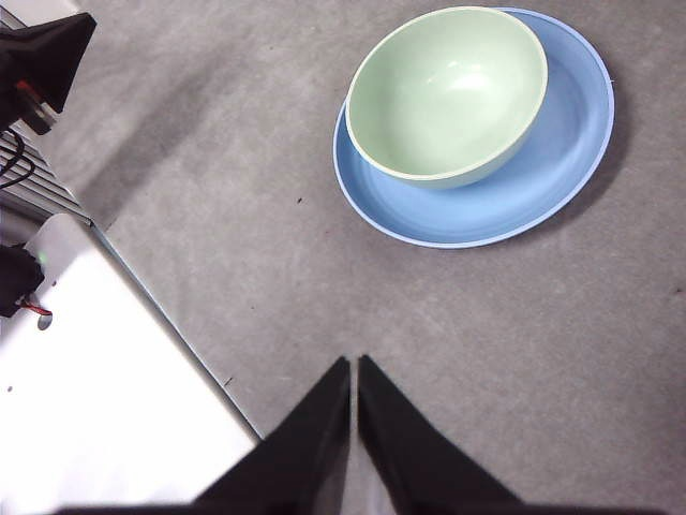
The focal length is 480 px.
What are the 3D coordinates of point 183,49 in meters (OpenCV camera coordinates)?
(-0.187, -0.230, 0.542)

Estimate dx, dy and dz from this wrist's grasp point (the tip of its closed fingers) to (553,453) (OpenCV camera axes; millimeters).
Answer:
(117, 86, 161)

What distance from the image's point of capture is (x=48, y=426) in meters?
0.428

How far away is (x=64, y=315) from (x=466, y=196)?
38.9cm

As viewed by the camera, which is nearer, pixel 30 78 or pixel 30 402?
pixel 30 78

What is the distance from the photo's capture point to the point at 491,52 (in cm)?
35.5

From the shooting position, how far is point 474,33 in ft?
1.163

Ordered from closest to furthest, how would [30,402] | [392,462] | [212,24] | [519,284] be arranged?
[392,462]
[519,284]
[30,402]
[212,24]

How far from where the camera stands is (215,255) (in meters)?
0.427

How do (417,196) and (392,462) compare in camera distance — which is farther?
(417,196)

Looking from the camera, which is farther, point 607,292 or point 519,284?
point 519,284

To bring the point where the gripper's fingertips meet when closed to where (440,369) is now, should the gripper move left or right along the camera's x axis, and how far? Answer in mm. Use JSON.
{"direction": "right", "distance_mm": 58}

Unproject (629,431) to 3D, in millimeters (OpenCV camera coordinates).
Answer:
(157, 99, 274)

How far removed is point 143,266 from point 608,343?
0.387 metres

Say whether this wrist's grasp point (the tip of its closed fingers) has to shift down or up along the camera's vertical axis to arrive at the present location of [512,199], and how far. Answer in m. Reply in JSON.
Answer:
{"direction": "up", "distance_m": 0.070}

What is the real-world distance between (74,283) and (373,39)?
1.214ft

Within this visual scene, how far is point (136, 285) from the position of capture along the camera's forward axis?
0.453 m

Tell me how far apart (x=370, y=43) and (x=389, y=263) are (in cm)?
21.8

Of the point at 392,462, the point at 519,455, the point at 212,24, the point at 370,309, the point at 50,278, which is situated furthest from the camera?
the point at 212,24

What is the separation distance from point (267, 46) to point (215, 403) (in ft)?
1.146

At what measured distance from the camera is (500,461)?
293mm

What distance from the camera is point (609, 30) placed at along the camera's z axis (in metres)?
0.365

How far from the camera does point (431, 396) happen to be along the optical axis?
0.320 meters

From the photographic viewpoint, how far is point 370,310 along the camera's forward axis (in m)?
0.357

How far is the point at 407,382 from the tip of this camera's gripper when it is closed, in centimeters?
21.6

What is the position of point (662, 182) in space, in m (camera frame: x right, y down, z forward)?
(0.201, -0.047, 0.313)

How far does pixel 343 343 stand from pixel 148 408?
17.5 cm
